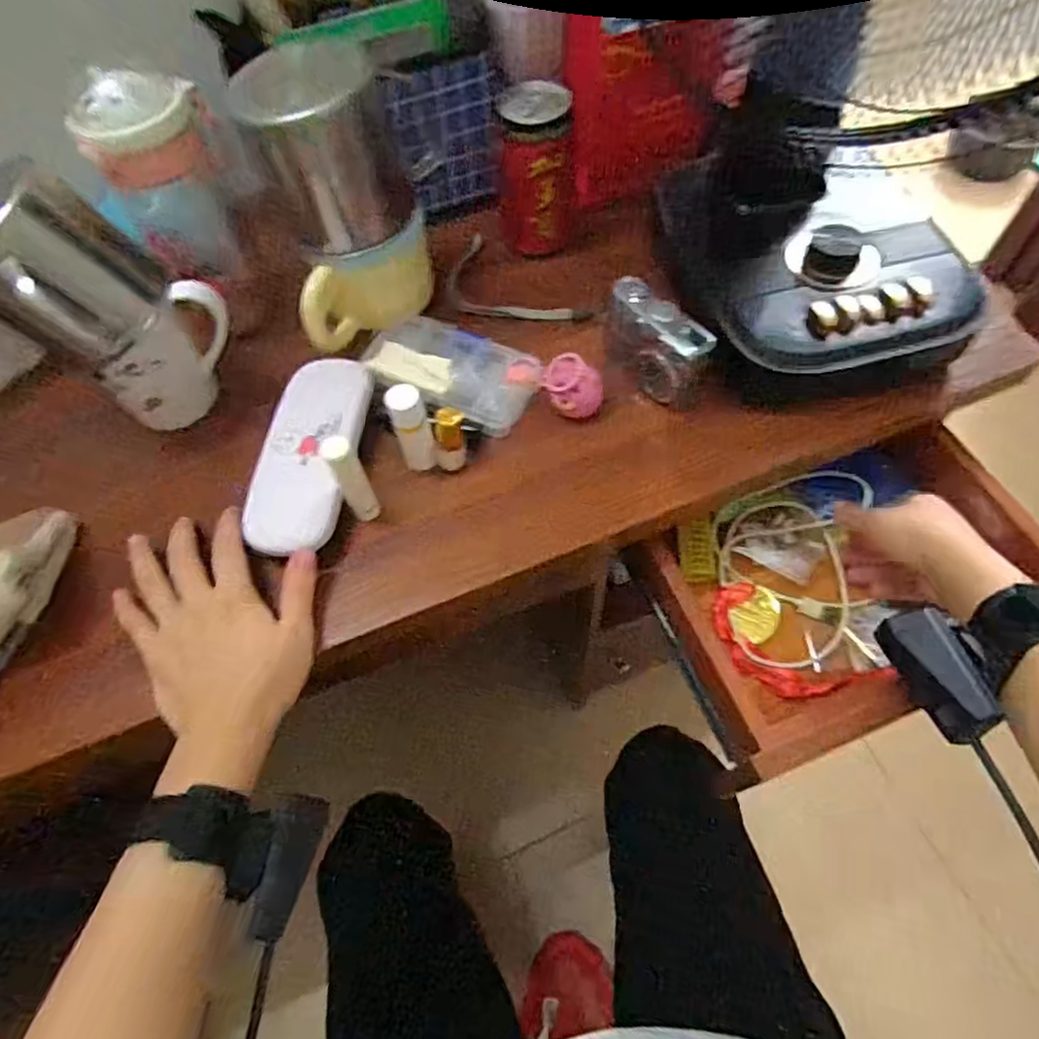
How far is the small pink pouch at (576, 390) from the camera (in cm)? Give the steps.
Edges: (573, 352), (573, 420)
Actual size: about 4.9 cm
Size in pixels = 420 - 352 = 68 px
Focal length: about 650 px
Distance from the camera = focal length * actual size / size in pixels = 650 * 4.9 / 68 = 46.8 cm
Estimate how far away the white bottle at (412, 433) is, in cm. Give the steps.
Edges: (396, 384), (429, 471)
Actual size: about 6.3 cm
Size in pixels = sqrt((429 - 396)^2 + (471 - 384)^2) = 93 px
Distance from the camera = focal length * actual size / size in pixels = 650 * 6.3 / 93 = 44.0 cm
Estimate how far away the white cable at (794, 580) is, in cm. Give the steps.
Edges: (814, 470), (813, 674)
Actual size: about 16.7 cm
Size in pixels = sqrt((814 - 813)^2 + (674 - 470)^2) = 204 px
Distance from the camera = focal length * actual size / size in pixels = 650 * 16.7 / 204 = 53.2 cm
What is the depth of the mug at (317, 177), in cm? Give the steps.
Edges: (287, 42), (385, 330)
Actual size: about 21.1 cm
Size in pixels = sqrt((385 - 287)^2 + (330 - 42)^2) = 304 px
Distance from the camera = focal length * actual size / size in pixels = 650 * 21.1 / 304 = 45.1 cm
